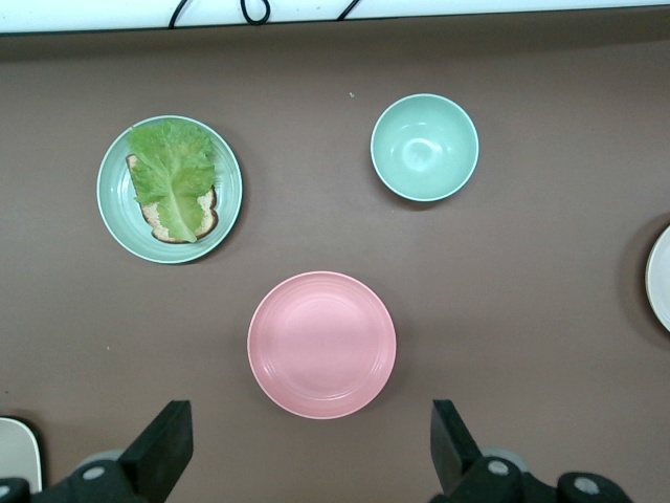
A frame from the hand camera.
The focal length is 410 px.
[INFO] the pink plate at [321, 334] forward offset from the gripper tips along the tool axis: 0.390 metres
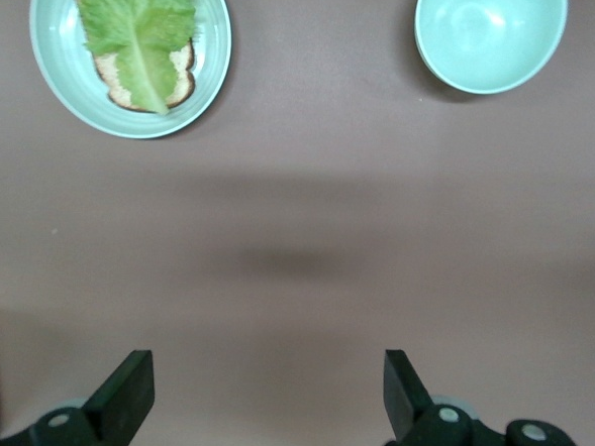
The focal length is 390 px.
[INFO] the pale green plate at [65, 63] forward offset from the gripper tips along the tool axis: 0.256 metres
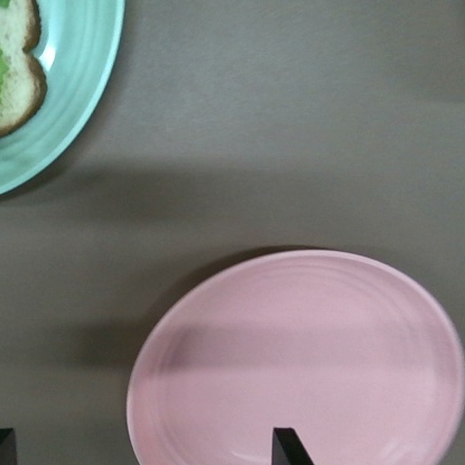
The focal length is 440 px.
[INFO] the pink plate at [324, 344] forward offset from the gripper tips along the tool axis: 0.103 metres
